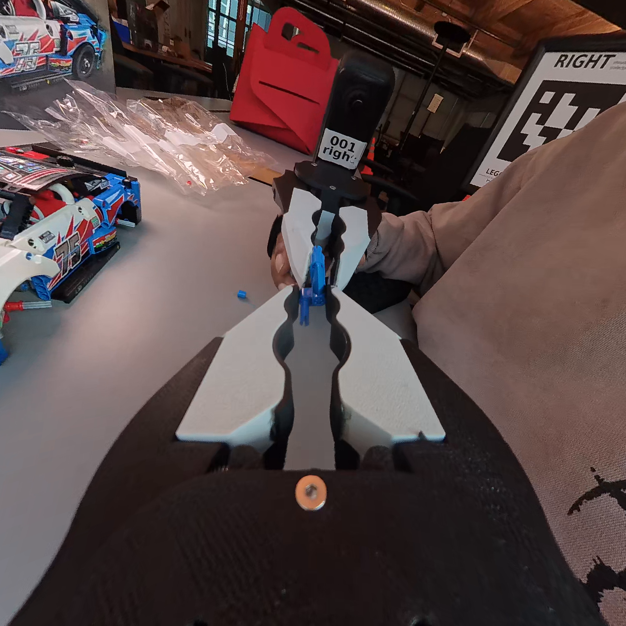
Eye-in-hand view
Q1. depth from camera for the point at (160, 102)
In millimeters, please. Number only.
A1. 518

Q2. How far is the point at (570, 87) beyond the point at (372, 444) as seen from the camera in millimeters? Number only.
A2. 463

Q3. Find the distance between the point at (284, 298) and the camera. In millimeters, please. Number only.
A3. 119

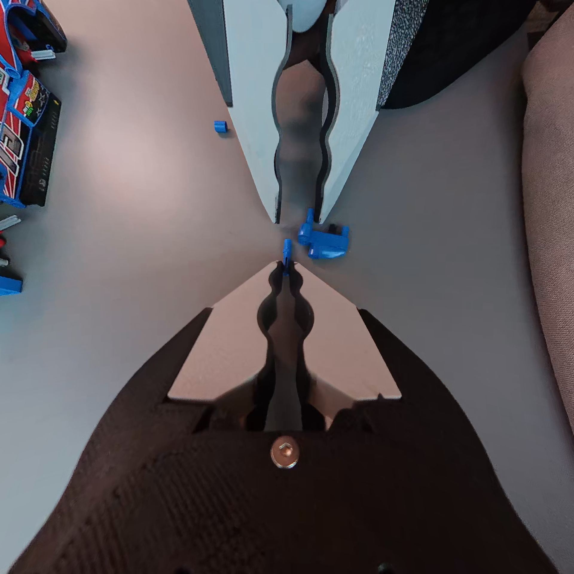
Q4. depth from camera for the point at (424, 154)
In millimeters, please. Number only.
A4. 172

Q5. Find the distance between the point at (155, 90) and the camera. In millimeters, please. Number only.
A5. 197

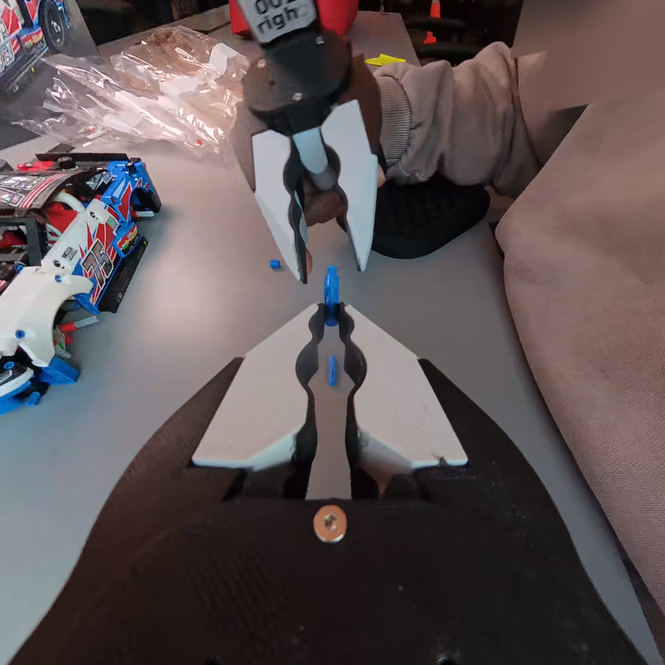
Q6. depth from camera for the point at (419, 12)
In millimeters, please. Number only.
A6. 4177

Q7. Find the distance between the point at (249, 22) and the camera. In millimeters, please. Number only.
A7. 166

